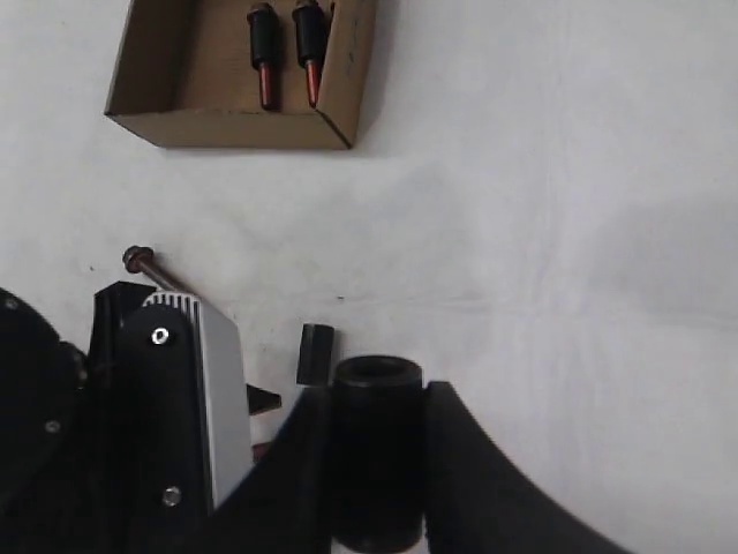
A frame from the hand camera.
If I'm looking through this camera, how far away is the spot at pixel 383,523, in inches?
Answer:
3.9 inches from the camera.
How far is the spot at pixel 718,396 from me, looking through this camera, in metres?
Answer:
I'd say 0.258 metres.
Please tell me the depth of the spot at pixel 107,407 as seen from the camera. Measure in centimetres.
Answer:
It's about 16.8 centimetres away.
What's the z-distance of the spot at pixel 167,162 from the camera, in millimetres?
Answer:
The camera is 387 millimetres from the spot at pixel 167,162.
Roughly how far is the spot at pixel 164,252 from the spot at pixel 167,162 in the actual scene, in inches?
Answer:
My estimate is 2.5 inches.
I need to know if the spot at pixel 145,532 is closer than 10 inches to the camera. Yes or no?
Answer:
Yes.
